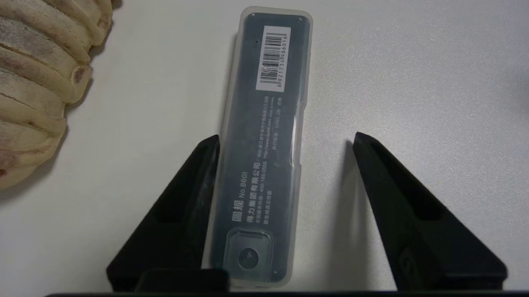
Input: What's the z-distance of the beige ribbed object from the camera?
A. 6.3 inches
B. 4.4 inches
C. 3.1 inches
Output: B.
